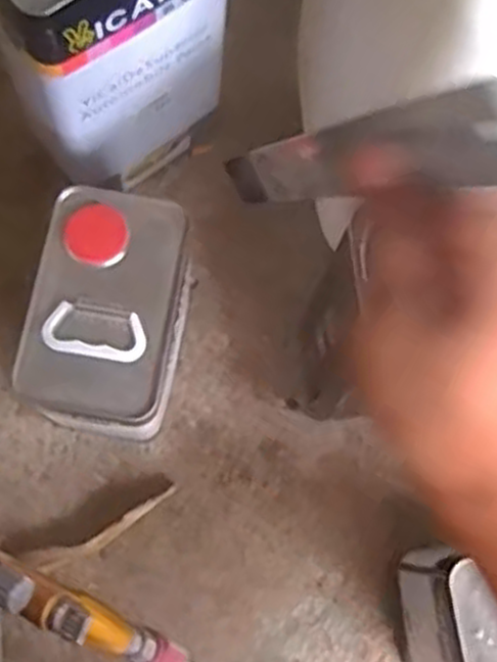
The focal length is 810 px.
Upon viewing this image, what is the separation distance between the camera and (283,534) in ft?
2.41

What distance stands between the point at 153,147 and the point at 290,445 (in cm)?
30.4

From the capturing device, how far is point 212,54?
670 mm

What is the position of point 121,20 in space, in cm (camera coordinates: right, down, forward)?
(-8.7, -21.3, 54.2)

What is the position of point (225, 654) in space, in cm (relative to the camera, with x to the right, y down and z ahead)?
(-2.0, 26.9, 70.2)

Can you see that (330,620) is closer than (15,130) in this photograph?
Yes

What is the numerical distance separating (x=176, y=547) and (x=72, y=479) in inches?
4.31

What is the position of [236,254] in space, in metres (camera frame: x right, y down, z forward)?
(-0.012, -0.076, 0.802)

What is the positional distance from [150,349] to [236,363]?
179mm

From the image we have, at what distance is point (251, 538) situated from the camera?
0.73 meters

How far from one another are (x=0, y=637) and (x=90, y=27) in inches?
19.73

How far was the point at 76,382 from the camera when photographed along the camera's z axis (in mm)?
585

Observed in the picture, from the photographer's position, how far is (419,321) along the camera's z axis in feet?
0.88

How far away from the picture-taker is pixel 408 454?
28.8cm

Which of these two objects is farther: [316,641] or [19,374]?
[316,641]

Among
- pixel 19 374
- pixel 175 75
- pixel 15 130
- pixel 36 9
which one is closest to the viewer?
pixel 36 9

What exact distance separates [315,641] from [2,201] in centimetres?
51.1

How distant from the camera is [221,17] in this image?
2.056 ft

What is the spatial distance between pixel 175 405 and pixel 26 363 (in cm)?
19.4

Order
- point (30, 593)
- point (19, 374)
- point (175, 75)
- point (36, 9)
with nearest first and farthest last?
point (30, 593)
point (36, 9)
point (19, 374)
point (175, 75)

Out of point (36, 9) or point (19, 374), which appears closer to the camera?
point (36, 9)

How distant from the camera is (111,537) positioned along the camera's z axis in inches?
28.27

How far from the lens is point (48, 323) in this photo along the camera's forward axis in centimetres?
58.8
